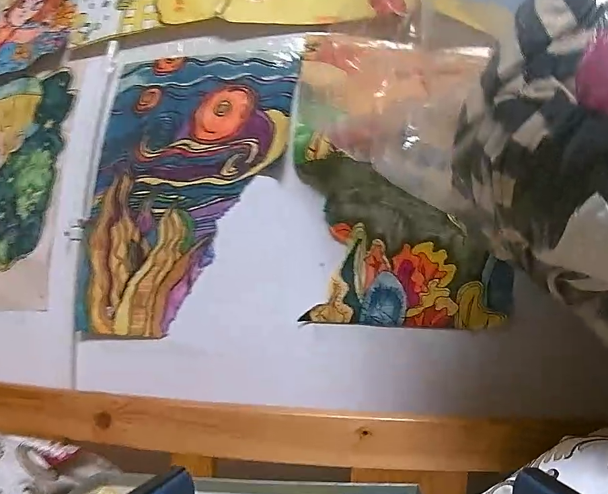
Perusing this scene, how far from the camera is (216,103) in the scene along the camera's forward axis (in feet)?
1.978

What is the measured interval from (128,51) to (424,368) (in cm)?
57.1

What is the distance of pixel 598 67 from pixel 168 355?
20.01 inches

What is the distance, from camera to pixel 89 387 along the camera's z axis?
56.3cm

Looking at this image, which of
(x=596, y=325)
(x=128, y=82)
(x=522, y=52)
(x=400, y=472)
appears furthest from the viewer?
(x=128, y=82)

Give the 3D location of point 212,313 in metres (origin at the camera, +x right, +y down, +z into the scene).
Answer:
(-0.105, 0.073, 0.558)

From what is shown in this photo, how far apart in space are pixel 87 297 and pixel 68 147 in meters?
0.211

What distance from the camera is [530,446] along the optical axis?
0.422 metres

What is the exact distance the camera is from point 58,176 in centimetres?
61.7

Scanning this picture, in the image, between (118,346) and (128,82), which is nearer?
(118,346)

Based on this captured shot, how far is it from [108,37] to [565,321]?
70.5cm

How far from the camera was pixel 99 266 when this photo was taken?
1.918ft

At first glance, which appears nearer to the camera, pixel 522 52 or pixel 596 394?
pixel 522 52

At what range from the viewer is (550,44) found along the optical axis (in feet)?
0.892

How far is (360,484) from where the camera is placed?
43.4cm

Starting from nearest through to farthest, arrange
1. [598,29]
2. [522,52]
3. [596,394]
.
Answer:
1. [598,29]
2. [522,52]
3. [596,394]

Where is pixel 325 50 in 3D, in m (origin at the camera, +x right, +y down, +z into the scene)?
(0.022, -0.249, 0.596)

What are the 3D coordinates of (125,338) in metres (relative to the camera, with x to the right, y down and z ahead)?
(-0.216, 0.102, 0.567)

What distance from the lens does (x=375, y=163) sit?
462 mm

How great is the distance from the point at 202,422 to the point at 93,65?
0.514 meters

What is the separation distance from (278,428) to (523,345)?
0.919 ft

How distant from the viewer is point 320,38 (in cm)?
60.1

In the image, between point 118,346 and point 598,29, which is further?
point 118,346
